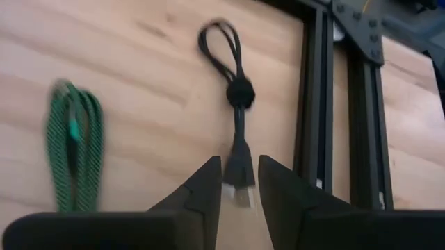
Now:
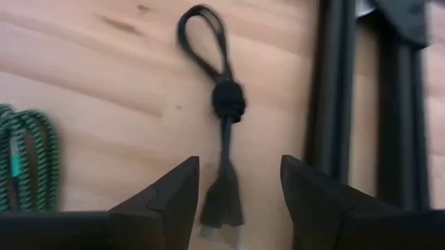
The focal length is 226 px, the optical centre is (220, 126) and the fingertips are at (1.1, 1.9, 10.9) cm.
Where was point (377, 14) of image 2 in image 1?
[346, 41]
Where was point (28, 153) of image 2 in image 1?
[83, 125]
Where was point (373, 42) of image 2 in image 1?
[344, 61]
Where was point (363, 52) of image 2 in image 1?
[338, 69]
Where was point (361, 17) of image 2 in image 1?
[336, 42]
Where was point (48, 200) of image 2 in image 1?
[96, 165]
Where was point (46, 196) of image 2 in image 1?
[96, 160]
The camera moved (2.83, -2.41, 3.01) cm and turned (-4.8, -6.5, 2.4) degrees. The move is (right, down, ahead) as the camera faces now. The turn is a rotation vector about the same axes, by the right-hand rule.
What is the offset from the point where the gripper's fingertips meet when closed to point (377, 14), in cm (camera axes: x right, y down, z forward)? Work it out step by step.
In image 1: (346, 41)
Lens distortion: small
Without the rotation = (346, 41) rotated by (4.8, 6.5, -2.4) degrees = (383, 5)
Shift in y = 5 - 14 = -9 px, too small to triangulate
Depth ~ 16.4 cm
Right of the camera ~ 11.6 cm
Down from the camera ~ -8.2 cm
From the fingertips = (right, down, depth) - fingertips = (11.6, -8.2, 16.4) - (1.1, 1.9, 10.9) = (10.5, -10.1, 5.5) cm
If I closed now, would that point be between the fingertips? no
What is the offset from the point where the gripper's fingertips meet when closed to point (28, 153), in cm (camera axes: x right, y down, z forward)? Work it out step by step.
In image 1: (83, 125)
Lens distortion: small
Without the rotation = (83, 125) rotated by (4.8, 6.5, -2.4) degrees = (115, 112)
Shift in x = 115 - 28 = 87 px
Pixels from centre = 115 - 220 = -105 px
Depth = (focal length * move right - pixels from centre * move ahead) / shift = (226 * 2.83 - (-105) * 3.01) / 87 = (639.58 - (-316.05)) / 87 = 955.63 / 87 = 11.0 cm
Right of the camera ~ -9.5 cm
Down from the camera ~ 1.4 cm
From the fingertips = (right, down, depth) - fingertips = (-9.5, 1.4, 11.0) - (1.1, 1.9, 10.9) = (-10.6, -0.5, 0.1) cm
If I closed now, would that point be between the fingertips? no
